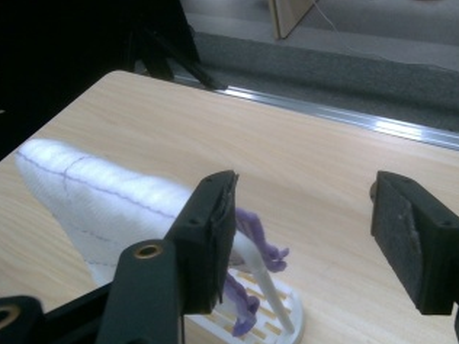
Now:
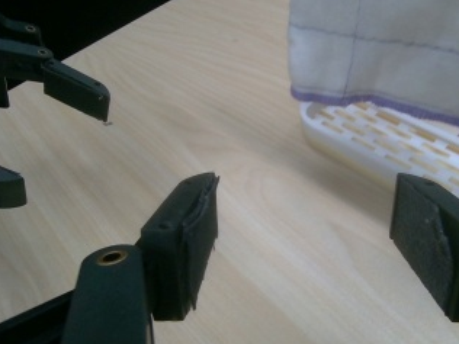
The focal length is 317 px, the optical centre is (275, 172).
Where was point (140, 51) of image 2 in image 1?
[4, 205]
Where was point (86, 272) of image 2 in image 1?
on the gripper
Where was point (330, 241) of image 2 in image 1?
out of view
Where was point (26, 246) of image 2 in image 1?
out of view
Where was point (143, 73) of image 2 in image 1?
[7, 233]
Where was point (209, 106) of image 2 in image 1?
[72, 267]
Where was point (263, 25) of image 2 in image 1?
[123, 157]
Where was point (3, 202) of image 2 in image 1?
moved
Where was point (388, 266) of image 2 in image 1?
out of view
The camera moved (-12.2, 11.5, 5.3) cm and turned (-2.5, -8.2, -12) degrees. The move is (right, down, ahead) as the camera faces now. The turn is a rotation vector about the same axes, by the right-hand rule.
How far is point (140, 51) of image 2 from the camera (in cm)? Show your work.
Same point in image 1: (4, 205)
Lens distortion: small
Without the rotation = (4, 205) rotated by (2.5, 8.2, 12) degrees = (75, 142)
Disparity in y = 142 - 51 = 91 px
Pixels from centre = 142 - 172 = -30 px
Depth = (focal length · move down - pixels from centre · move ahead) / disparity = (317 · 11.5 - (-30) · 5.3) / 91 = (3645.5 - (-159)) / 91 = 3804.5 / 91 = 41.8 cm
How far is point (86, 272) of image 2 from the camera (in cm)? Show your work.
Same point in image 1: it moves with the camera, so can't triangulate
Depth ≈ 5.9 cm
